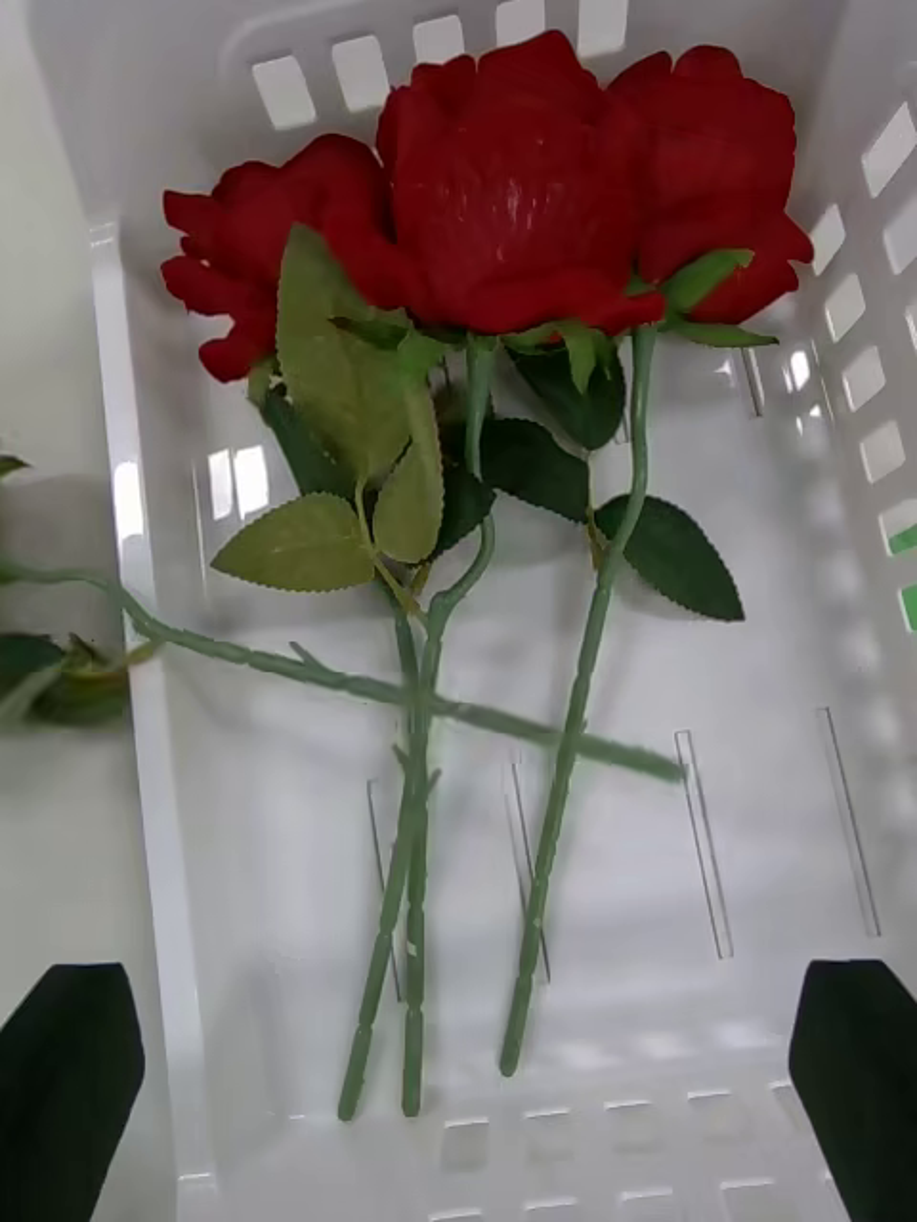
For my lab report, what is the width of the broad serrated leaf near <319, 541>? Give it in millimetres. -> I'd estimate 24mm.
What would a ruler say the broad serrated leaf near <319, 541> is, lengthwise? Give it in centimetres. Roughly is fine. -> Somewhere around 4cm.
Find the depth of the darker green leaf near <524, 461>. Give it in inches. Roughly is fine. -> It's roughly 9in from the lens.
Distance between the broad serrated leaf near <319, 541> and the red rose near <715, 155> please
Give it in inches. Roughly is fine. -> roughly 6in
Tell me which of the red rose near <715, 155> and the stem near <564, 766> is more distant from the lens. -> The stem.
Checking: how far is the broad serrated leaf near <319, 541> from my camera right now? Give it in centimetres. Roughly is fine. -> Approximately 21cm.
